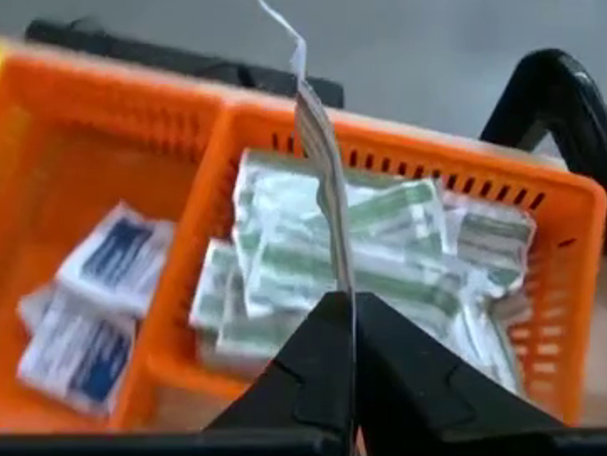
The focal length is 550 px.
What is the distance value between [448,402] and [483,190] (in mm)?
170

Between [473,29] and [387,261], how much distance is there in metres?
1.172

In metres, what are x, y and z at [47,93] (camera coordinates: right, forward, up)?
(-0.119, 0.253, 0.063)

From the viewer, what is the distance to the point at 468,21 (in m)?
1.230

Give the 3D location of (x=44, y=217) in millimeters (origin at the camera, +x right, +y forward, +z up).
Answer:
(-131, 275, 5)

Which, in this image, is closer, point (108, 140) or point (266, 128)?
point (266, 128)

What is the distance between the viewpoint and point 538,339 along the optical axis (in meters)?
0.208

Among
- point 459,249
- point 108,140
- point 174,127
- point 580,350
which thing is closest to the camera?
point 580,350

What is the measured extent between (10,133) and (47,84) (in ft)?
0.095

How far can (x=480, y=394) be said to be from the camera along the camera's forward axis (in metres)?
0.066

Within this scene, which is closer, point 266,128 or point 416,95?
point 266,128

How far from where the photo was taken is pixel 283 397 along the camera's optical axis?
0.213 ft

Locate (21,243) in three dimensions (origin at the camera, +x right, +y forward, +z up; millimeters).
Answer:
(-140, 269, -7)

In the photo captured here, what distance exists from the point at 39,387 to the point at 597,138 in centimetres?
25.7

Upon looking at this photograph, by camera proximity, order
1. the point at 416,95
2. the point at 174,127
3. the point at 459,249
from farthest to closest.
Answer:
1. the point at 416,95
2. the point at 174,127
3. the point at 459,249

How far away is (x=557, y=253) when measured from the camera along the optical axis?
0.214m

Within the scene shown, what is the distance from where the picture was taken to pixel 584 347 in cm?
18.6

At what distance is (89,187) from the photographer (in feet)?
0.907

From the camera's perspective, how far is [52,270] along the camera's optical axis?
267 mm

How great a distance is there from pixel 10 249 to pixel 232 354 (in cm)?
13.5

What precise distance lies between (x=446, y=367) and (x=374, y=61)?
3.999 ft

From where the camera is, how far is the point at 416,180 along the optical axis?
0.723ft

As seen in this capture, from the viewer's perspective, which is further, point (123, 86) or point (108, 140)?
point (108, 140)
